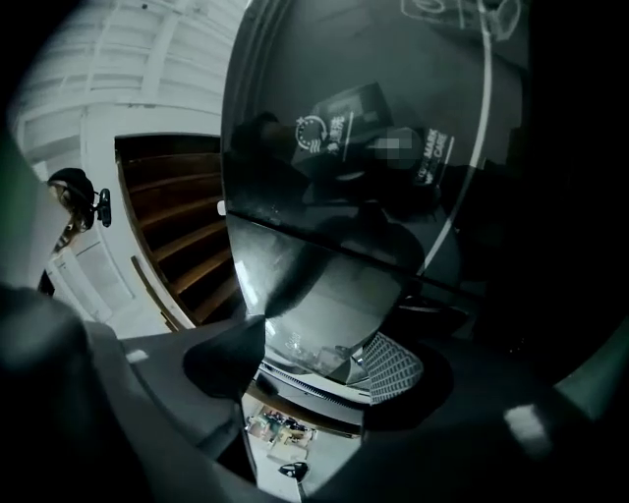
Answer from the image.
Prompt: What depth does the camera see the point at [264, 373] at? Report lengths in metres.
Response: 0.48

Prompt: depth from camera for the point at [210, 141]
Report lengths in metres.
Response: 1.31

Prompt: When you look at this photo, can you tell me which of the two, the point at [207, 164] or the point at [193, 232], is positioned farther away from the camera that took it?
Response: point at [207, 164]

